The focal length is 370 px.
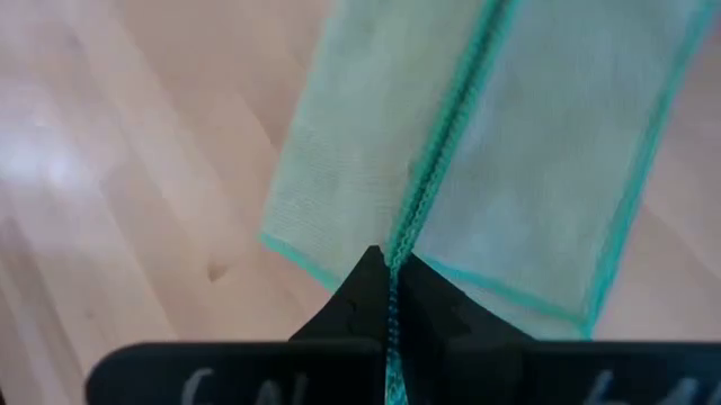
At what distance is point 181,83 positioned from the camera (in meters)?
0.290

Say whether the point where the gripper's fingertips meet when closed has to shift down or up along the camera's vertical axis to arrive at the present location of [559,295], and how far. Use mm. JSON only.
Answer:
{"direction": "down", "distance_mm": 31}

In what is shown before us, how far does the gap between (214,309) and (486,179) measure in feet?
0.690

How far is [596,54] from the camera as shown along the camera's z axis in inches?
7.52

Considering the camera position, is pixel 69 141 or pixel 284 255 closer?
pixel 284 255

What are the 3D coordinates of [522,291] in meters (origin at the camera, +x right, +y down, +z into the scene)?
(0.087, 0.049, 0.197)

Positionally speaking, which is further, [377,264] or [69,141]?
[69,141]

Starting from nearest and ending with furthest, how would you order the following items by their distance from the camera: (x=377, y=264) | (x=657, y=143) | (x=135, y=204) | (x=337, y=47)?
(x=377, y=264) → (x=657, y=143) → (x=337, y=47) → (x=135, y=204)

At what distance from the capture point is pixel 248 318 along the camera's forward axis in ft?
0.846

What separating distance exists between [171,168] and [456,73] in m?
0.225

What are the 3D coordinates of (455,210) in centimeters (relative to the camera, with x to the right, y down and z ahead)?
(5.4, 0.5, 20.9)

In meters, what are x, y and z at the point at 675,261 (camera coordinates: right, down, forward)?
(0.158, 0.030, 0.181)

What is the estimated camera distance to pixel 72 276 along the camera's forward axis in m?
0.317

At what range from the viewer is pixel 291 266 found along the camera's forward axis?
9.82 inches

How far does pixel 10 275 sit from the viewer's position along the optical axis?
0.344m

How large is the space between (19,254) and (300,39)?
0.335 m

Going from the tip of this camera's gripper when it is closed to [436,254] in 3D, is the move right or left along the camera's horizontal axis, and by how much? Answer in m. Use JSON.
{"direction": "right", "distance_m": 0.033}

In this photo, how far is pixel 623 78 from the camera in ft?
0.617

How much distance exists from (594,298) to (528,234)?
46mm

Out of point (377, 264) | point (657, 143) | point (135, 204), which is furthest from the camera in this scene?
point (135, 204)

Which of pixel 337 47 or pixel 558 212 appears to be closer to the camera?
pixel 558 212

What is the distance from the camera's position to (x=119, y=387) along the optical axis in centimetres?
3.5

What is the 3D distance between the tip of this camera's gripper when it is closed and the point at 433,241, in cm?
10.9

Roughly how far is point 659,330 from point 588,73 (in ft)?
0.447

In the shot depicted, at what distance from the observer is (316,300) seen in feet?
0.794

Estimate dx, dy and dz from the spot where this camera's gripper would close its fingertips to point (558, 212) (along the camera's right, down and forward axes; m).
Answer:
(0.094, -0.013, 0.084)

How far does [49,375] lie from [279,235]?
26.3cm
